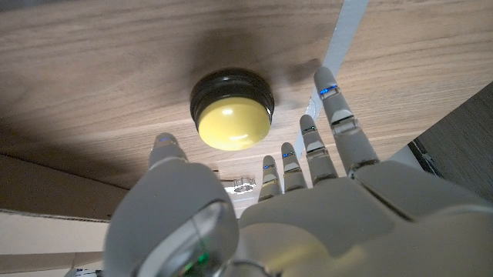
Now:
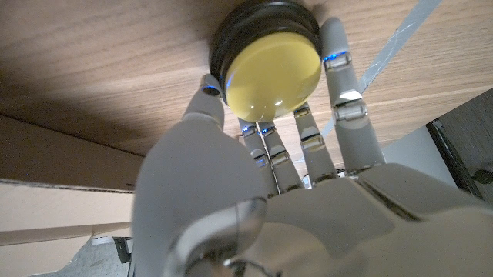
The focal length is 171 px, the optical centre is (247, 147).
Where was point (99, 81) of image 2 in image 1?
[90, 133]
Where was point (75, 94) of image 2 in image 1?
[70, 141]
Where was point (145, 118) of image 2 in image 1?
[127, 158]
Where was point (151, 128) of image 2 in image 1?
[133, 165]
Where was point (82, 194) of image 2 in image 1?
[62, 222]
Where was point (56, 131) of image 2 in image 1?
[52, 168]
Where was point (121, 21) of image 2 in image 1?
[106, 97]
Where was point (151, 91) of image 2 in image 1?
[130, 139]
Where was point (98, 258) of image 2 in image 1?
out of view
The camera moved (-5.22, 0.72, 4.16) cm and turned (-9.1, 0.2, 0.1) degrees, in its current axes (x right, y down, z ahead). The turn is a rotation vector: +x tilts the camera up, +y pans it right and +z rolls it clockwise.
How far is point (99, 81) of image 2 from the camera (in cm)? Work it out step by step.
Same point in image 1: (90, 133)
Lens distortion: small, but non-square pixels can throw off triangulation
Depth by eye: about 14.7 cm
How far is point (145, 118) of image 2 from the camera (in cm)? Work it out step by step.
Same point in image 1: (127, 158)
Lens distortion: small
With the camera's turn undone = (127, 158) rotated by (9.1, -0.2, -0.1) degrees = (126, 131)
Shift in x = 126 - 145 = -19 px
Pixels from centre = 126 - 247 = -121 px
Depth = (focal length * move right - pixels from centre * move ahead) / shift = (171 * (-5.22) - (-121) * 4.16) / (-19) = (-892.62 - (-503.36)) / (-19) = -389.26 / (-19) = 20.5 cm
